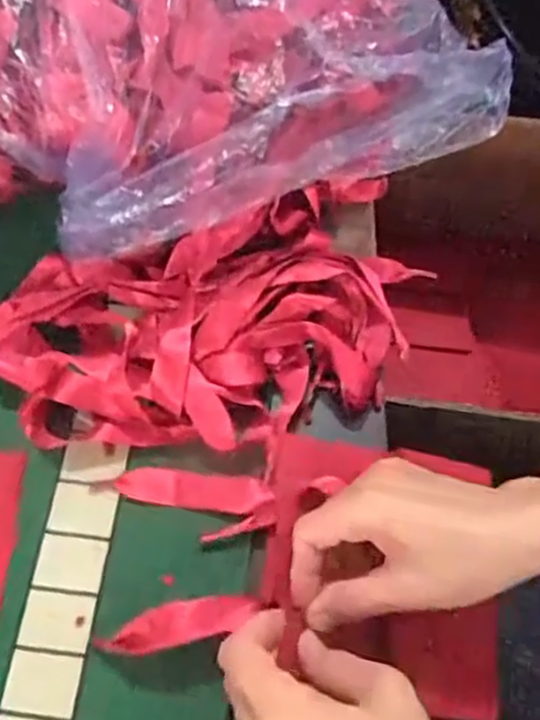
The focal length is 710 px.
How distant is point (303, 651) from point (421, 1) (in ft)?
1.316

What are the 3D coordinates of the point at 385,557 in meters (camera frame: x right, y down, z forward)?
(0.058, 0.098, 0.370)

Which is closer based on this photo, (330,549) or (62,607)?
(330,549)

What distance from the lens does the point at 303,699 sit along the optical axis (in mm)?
328

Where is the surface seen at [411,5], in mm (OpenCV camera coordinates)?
(93, -234, 446)

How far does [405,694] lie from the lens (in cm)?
33.4

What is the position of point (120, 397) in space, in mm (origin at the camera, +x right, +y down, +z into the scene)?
(-92, 21, 440)

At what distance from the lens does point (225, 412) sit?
437mm

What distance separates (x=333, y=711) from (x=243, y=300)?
23.0 centimetres

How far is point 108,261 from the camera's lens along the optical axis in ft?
1.504

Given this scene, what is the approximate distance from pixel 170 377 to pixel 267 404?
0.068 m

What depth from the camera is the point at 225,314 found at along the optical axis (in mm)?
446

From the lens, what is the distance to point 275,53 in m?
0.383

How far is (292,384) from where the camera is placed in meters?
0.457

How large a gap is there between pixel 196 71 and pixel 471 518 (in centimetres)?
28.3

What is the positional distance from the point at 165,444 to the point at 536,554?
219 millimetres

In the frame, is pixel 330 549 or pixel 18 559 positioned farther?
pixel 18 559

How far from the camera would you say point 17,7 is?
0.381 meters

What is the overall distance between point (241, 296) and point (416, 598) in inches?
7.87

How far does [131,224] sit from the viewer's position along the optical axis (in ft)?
1.352
